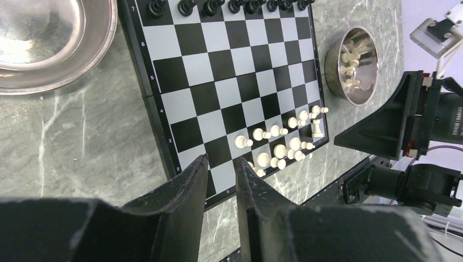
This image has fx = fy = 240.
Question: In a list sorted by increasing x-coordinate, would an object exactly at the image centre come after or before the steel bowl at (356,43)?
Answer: Before.

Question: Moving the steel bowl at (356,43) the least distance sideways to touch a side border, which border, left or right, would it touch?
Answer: Right.

